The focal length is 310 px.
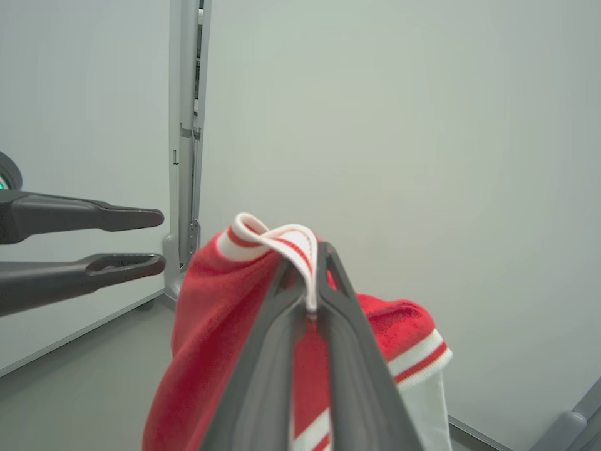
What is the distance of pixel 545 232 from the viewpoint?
0.48 m

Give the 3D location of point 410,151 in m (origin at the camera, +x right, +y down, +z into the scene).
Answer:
(0.202, -0.134, 0.564)

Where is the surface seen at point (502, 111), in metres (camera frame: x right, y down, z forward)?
(0.315, -0.177, 0.477)

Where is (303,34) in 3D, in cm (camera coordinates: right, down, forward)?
(0.7, -36.8, 60.9)

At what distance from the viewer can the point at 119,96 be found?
0.59m

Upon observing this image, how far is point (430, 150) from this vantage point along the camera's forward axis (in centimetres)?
54.7

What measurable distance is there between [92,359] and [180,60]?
73.1 centimetres

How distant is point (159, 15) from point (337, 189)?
0.49 metres

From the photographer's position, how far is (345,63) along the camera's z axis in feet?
1.91

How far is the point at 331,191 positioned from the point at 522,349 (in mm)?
479

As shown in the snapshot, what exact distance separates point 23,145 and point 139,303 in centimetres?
46.5

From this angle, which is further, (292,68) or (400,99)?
(292,68)

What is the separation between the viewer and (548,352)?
512 mm

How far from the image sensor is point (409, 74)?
531 mm

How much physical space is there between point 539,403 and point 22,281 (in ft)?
2.54

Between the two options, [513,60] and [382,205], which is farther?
[382,205]

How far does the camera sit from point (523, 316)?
52.3 centimetres

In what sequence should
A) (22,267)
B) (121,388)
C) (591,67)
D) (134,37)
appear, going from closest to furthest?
(22,267), (591,67), (134,37), (121,388)

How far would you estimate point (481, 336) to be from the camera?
1.868 feet

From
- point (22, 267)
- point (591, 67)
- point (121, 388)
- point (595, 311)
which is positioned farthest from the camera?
point (121, 388)

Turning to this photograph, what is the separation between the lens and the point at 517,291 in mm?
521

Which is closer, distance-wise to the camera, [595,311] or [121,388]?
[595,311]

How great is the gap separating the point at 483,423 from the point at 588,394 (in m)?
0.20
